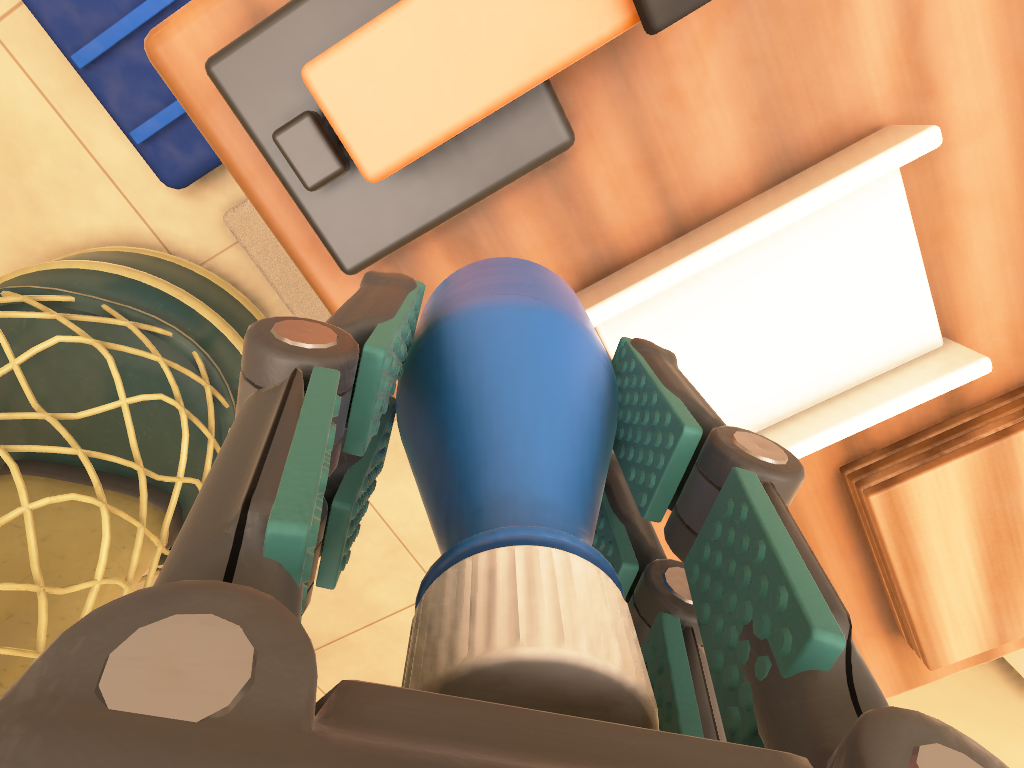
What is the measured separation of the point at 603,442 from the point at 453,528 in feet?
0.117

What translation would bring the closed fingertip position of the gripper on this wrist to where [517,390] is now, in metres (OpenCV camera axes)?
(0.004, -0.011, -0.028)

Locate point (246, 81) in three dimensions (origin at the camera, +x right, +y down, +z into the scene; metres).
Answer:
(-0.105, -0.120, 0.230)

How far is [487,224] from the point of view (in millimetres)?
285

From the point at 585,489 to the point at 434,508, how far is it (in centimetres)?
2.4

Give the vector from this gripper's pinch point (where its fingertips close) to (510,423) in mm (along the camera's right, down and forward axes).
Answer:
(3, -5, -34)

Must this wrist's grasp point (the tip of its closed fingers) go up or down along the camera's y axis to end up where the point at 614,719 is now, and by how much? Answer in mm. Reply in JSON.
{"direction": "down", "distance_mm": 22}

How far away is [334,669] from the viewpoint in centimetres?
150.8

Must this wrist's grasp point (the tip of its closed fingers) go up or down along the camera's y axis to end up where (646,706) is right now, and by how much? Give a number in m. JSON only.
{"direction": "down", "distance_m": 0.021}

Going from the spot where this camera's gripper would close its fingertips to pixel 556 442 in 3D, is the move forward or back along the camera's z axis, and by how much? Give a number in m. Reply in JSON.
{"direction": "back", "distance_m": 0.035}

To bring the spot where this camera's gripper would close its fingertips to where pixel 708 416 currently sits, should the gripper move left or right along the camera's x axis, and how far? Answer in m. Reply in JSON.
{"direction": "right", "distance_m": 0.038}

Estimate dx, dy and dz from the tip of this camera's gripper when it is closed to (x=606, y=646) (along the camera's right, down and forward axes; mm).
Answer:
(13, 15, -70)

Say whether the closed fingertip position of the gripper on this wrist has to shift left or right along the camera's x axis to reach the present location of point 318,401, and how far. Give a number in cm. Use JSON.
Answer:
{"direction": "left", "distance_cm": 2.0}

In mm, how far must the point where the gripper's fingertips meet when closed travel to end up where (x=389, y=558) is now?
1333

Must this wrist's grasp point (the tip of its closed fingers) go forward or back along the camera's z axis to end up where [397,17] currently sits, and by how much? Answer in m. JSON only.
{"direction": "forward", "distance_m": 0.063}

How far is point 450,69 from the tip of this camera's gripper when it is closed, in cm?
14.0

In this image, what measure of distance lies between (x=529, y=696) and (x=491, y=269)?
0.112 meters

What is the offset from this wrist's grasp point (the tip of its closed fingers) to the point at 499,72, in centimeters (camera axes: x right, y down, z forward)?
(-0.1, -11.9, 7.1)

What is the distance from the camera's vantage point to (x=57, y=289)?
866 millimetres

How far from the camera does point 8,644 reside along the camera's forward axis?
2.319 feet
